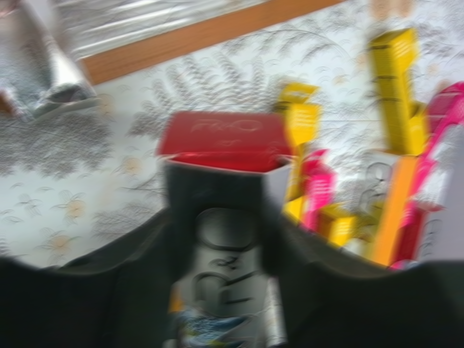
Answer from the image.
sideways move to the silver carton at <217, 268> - Left: 0.2 centimeters
